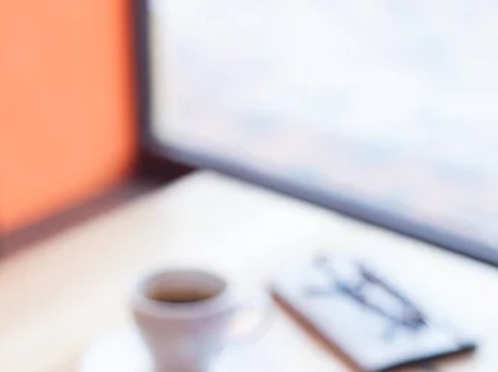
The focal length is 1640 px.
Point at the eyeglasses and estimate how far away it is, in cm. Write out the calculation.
Position in the image: (371, 293)
Opposite edges: (315, 260), (427, 324)
Size in pixels = √((427 − 315)² + (324 − 260)²) = 129 px
Physical size ≈ 11.1 cm
Distance = focal length × physical size / size in pixels = 1640 × 11.1 / 129 = 141.1 cm
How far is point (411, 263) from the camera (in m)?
1.47
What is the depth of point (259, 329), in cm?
133.5
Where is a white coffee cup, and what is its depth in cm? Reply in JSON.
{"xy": [185, 325], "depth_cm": 122.4}
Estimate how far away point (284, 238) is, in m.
1.51
